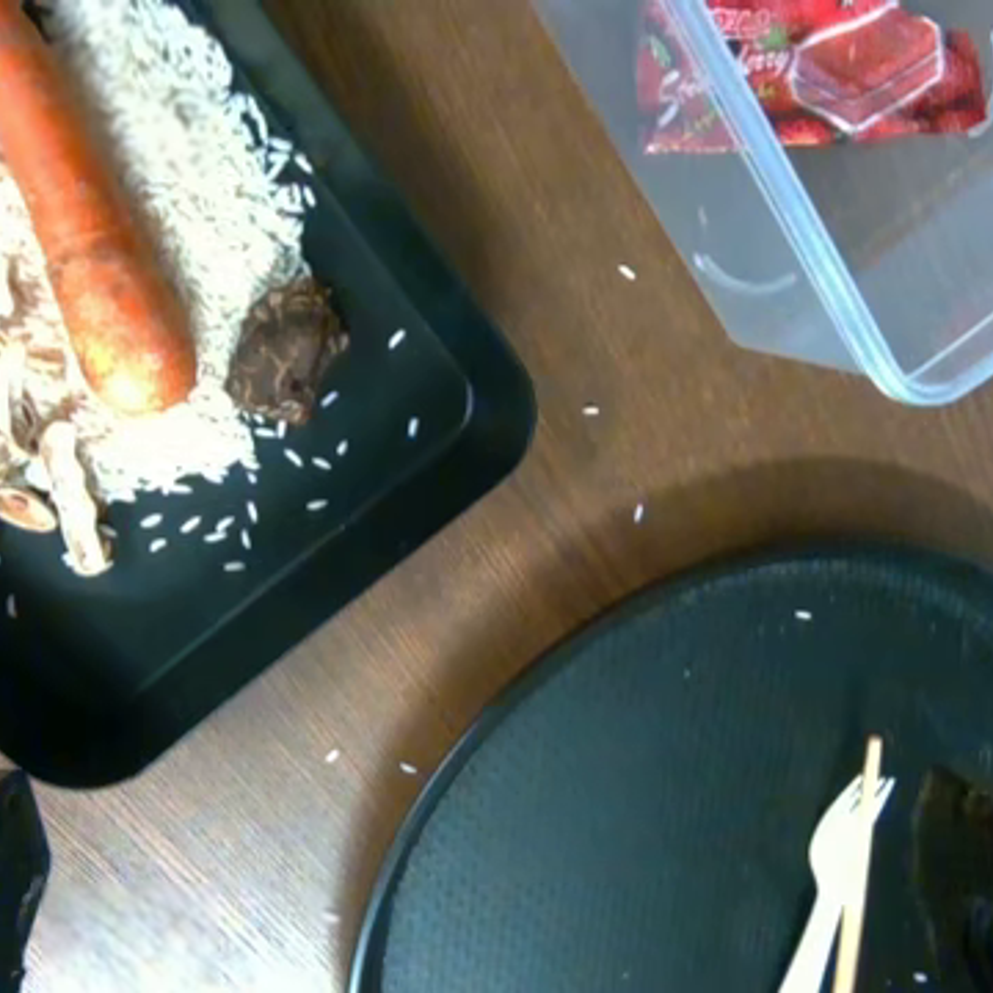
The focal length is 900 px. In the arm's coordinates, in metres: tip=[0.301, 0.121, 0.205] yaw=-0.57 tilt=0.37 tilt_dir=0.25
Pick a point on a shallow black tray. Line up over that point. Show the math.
Shallow black tray: pixel (387, 473)
Spot straight below the gripper: (318, 484)
Error right in the image ~ 0.023 m
Error up in the image ~ 0.003 m
Image right, in the arm's axes = (cos(yaw), sin(yaw)) = (cos(-0.57), sin(-0.57)) = (0.842, -0.540)
Image up, in the arm's axes = (-sin(yaw), cos(yaw)) = (0.540, 0.842)
Move = error right * image right + error up * image up = 0.023 * (0.842, -0.540) + 0.003 * (0.540, 0.842) = (0.021, -0.010) m
Target = tip + move = (0.301, 0.121) + (0.021, -0.010) = (0.322, 0.111) m
Length of the move = sqrt(0.021**2 + (-0.010)**2) = 0.023 m
Lined up before the move (within 0.02 m)? 0.023 >= 0.02, so no
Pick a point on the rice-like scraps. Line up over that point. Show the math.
Rice-like scraps: pixel (197, 166)
Spot straight below the gripper: (318, 484)
Error right in the image ~ -0.034 m
Error up in the image ~ 0.097 m
Image right, in the arm's axes = (cos(yaw), sin(yaw)) = (cos(-0.57), sin(-0.57)) = (0.842, -0.540)
Image up, in the arm's axes = (-sin(yaw), cos(yaw)) = (0.540, 0.842)
Move = error right * image right + error up * image up = -0.034 * (0.842, -0.540) + 0.097 * (0.540, 0.842) = (0.024, 0.100) m
Target = tip + move = (0.301, 0.121) + (0.024, 0.100) = (0.325, 0.221) m
Length of the move = sqrt(0.024**2 + 0.100**2) = 0.103 m
Lined up before the move (within 0.02 m)? 0.103 >= 0.02, so no
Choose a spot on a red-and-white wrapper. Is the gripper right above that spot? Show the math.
Red-and-white wrapper: pixel (798, 64)
Spot straight below the gripper: (318, 484)
Error right in the image ~ 0.163 m
Error up in the image ~ 0.141 m
Image right, in the arm's axes = (cos(yaw), sin(yaw)) = (cos(-0.57), sin(-0.57)) = (0.842, -0.540)
Image up, in the arm's axes = (-sin(yaw), cos(yaw)) = (0.540, 0.842)
Move = error right * image right + error up * image up = 0.163 * (0.842, -0.540) + 0.141 * (0.540, 0.842) = (0.213, 0.031) m
Target = tip + move = (0.301, 0.121) + (0.213, 0.031) = (0.514, 0.152) m
Length of the move = sqrt(0.213**2 + 0.031**2) = 0.215 m
Lined up (within 0.02 m)? 0.215 >= 0.02, so no
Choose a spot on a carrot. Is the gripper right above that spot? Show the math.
Carrot: pixel (75, 205)
Spot straight below the gripper: (318, 484)
Error right in the image ~ -0.064 m
Error up in the image ~ 0.083 m
Image right, in the arm's axes = (cos(yaw), sin(yaw)) = (cos(-0.57), sin(-0.57)) = (0.842, -0.540)
Image up, in the arm's axes = (-sin(yaw), cos(yaw)) = (0.540, 0.842)
Move = error right * image right + error up * image up = -0.064 * (0.842, -0.540) + 0.083 * (0.540, 0.842) = (-0.009, 0.104) m
Target = tip + move = (0.301, 0.121) + (-0.009, 0.104) = (0.292, 0.225) m
Length of the move = sqrt((-0.009)**2 + 0.104**2) = 0.104 m
Lined up (within 0.02 m)? 0.104 >= 0.02, so no
